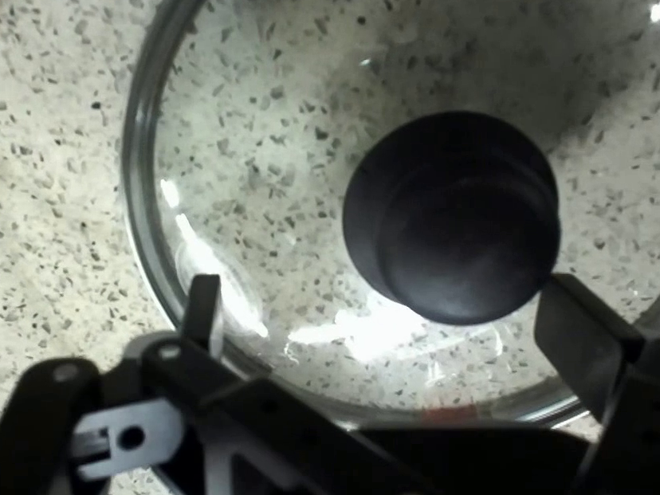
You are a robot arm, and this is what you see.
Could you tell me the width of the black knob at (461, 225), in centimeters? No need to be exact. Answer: About 5 centimeters across.
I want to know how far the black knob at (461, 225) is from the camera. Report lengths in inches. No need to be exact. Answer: Around 5 inches.
